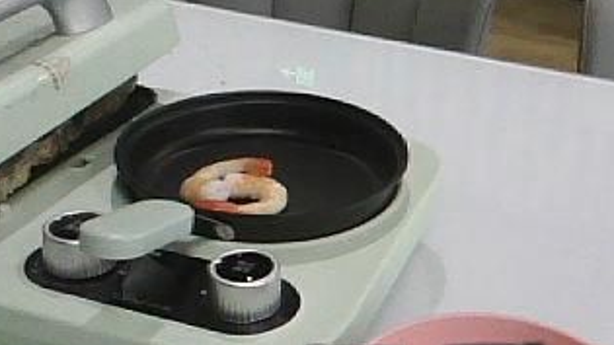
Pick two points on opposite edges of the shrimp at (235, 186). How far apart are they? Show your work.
True size ≈ 5.5 cm
Opposite edges: (182, 186), (283, 186)
Apparent size = 283 - 182 = 101 px
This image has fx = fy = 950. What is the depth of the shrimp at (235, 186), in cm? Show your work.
Depth = focal length × true size / apparent size = 950 × 5.5 / 101 = 51.7 cm
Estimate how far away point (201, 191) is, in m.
0.517
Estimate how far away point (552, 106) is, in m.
0.843
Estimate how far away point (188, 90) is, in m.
0.814
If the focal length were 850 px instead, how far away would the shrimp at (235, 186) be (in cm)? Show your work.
Depth = focal length × true size / apparent size = 850 × 5.5 / 101 = 46.3 cm
